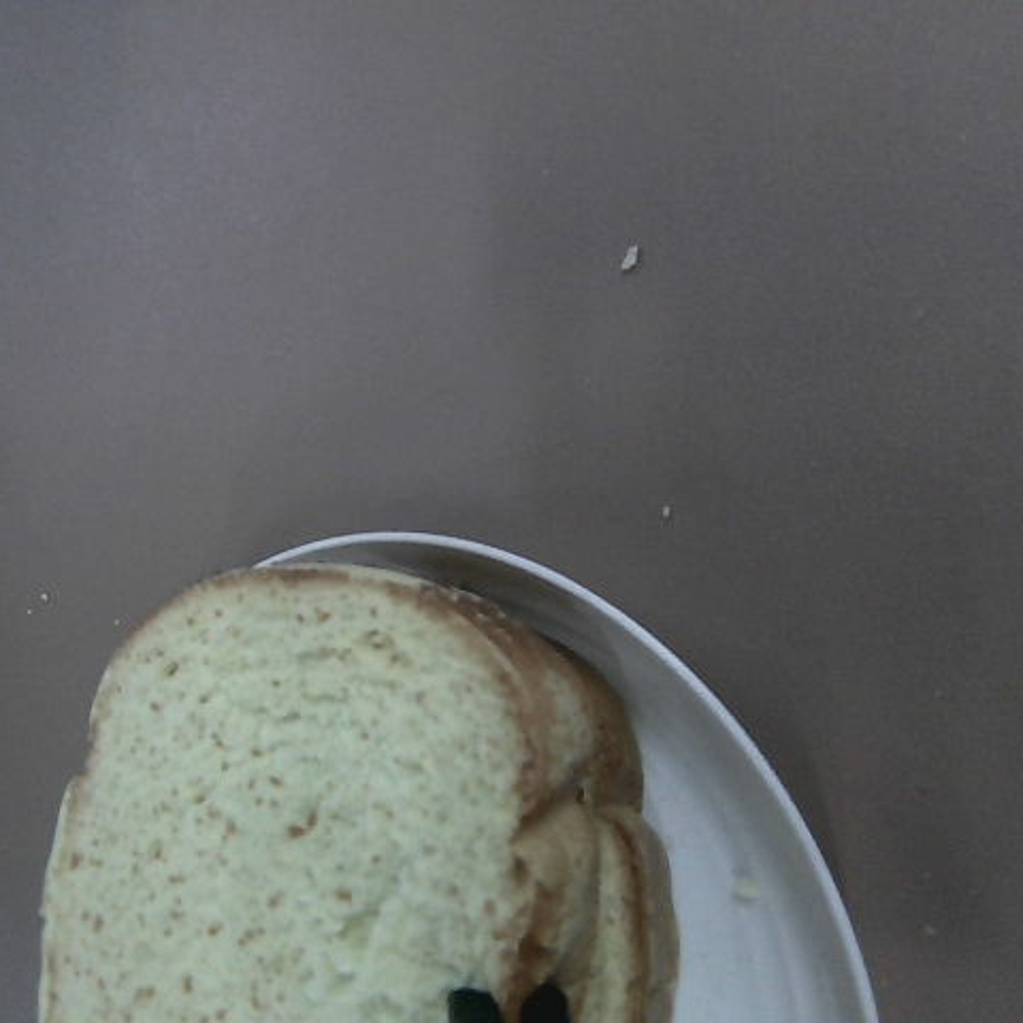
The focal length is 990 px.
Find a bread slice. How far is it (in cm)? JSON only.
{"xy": [356, 800], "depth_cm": 15.0}
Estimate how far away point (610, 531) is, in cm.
22.2
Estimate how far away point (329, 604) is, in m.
0.164
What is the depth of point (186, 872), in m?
0.160
